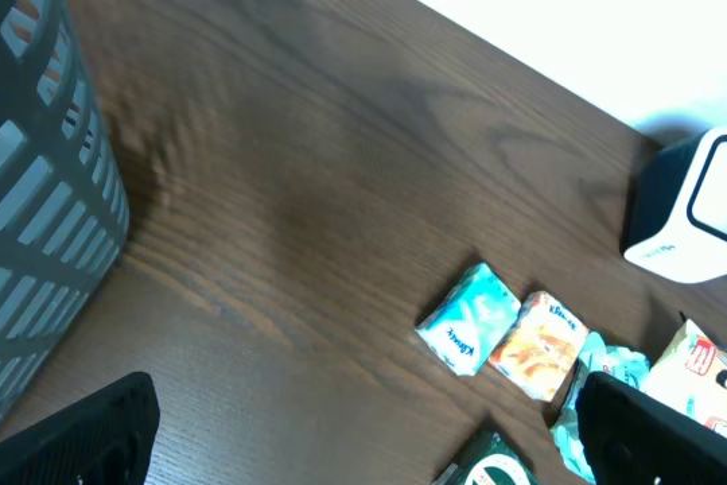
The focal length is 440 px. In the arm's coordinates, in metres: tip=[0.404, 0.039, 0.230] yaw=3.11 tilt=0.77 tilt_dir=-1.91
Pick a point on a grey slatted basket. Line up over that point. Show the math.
Grey slatted basket: at (30, 216)
Going straight down, the gripper lands at: (267, 373)
Gap right in the image ≈ -0.105 m
Gap up in the image ≈ 0.060 m
Image right, in the arm's axes = (cos(yaw), sin(yaw)) = (cos(3.11), sin(3.11)) = (-1.000, 0.032)
Image up, in the arm's axes = (-sin(yaw), cos(yaw)) = (-0.032, -1.000)
Move = gap right * image right + gap up * image up = -0.105 * (-1.000, 0.032) + 0.060 * (-0.032, -1.000) = (0.103, -0.063) m
Goal = tip + move = (0.404, 0.039) + (0.103, -0.063) = (0.507, -0.024) m
Length of the move = sqrt(0.103^2 + (-0.063)^2) = 0.121 m
Lined up before the move (within 0.02 m)? 0.121 >= 0.02, so no
